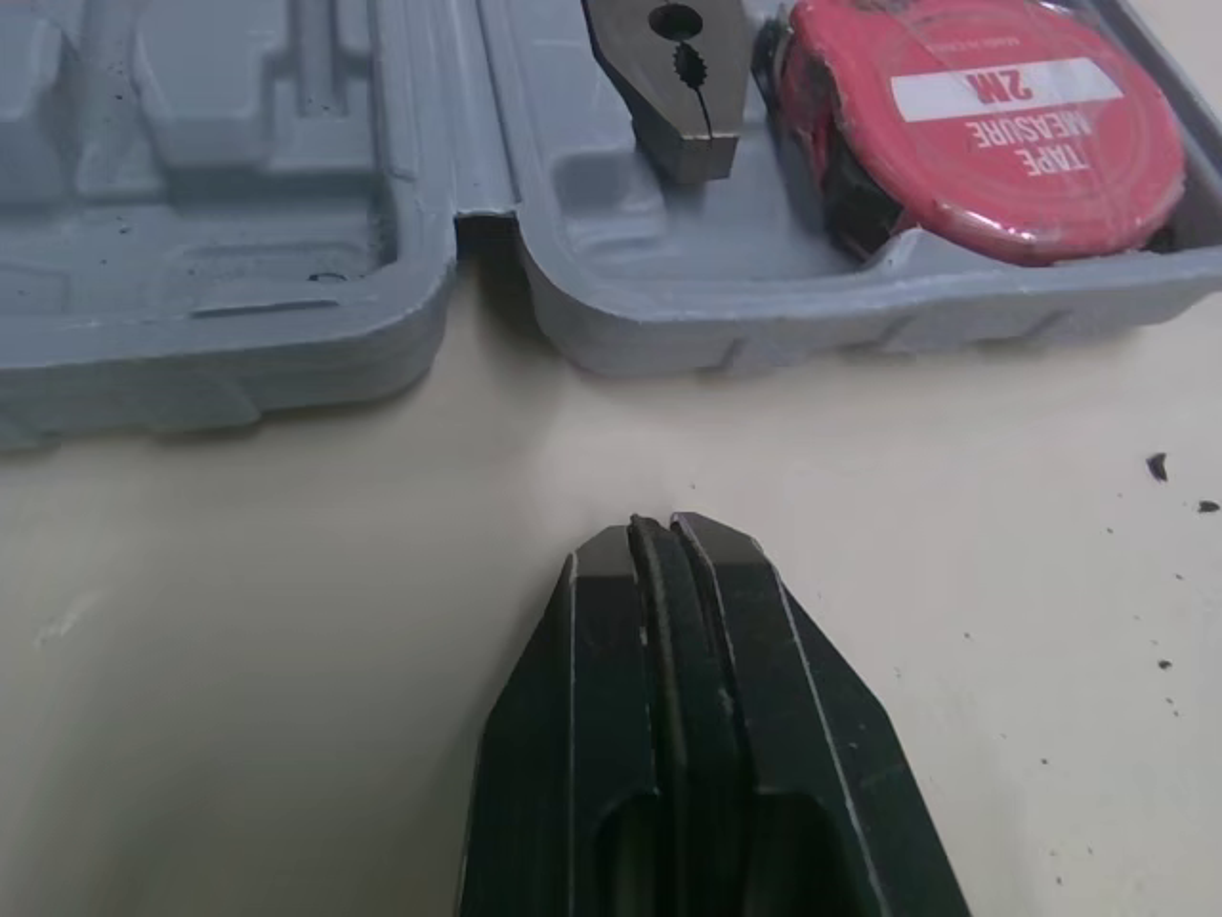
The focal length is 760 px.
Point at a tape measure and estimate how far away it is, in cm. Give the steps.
Position in the image: (993, 119)
Opposite edges: (795, 132), (1179, 132)
Size in pixels = 1179 − 795 = 384 px
Real size ≈ 6.1 cm
Distance from the camera = focal length × real size / size in pixels = 760 × 6.1 / 384 = 12.1 cm
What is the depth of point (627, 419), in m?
0.108
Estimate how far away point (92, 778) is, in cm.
8.0
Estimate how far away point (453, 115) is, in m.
0.105
